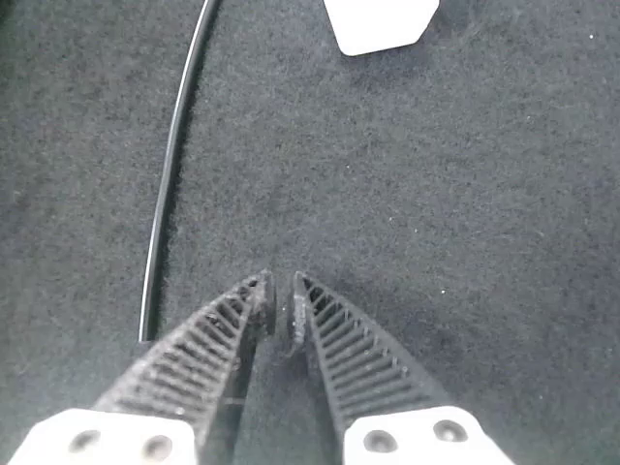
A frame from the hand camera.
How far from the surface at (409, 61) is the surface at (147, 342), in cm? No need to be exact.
13 cm
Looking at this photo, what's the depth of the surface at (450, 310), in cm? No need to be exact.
15 cm
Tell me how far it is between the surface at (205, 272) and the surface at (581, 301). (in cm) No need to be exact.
13 cm
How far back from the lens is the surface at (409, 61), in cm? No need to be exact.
16 cm
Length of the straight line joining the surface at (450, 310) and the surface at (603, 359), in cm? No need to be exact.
5 cm
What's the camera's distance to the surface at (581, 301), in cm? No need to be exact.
15 cm
